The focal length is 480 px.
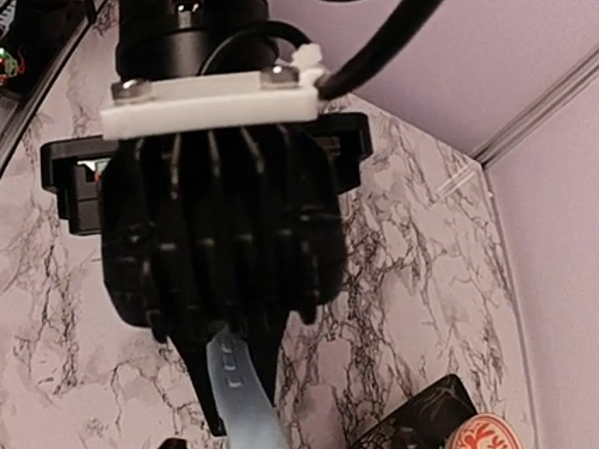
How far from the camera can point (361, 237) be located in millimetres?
594

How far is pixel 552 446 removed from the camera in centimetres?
57.4

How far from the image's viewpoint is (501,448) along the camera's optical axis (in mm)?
466

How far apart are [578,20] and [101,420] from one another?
86.9 centimetres

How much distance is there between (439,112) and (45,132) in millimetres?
672

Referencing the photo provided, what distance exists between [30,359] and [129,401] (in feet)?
0.286

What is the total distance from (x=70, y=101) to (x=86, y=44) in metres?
0.104

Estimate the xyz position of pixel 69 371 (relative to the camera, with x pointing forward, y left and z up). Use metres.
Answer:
(0.342, 0.182, -0.117)

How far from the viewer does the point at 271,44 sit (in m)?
0.154

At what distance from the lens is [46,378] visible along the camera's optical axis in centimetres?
32.9

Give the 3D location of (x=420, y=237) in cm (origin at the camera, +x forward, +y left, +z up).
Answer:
(65.6, -16.7, -1.9)

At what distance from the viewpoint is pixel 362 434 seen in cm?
45.1

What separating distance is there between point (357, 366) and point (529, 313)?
374 mm

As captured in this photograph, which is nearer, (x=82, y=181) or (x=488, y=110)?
(x=82, y=181)

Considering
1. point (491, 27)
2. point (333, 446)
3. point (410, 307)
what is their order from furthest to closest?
point (491, 27) → point (410, 307) → point (333, 446)

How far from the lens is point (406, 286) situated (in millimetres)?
593

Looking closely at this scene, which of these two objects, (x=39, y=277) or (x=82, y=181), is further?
(x=39, y=277)

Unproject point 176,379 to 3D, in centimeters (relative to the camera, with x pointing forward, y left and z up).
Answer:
(38.6, 10.4, -13.1)

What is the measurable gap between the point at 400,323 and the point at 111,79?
44.4cm

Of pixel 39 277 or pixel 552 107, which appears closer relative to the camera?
pixel 39 277

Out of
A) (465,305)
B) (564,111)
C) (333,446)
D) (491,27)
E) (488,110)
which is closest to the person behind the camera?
(333,446)

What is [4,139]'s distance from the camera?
1.340 ft

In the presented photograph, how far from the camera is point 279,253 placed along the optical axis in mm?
62
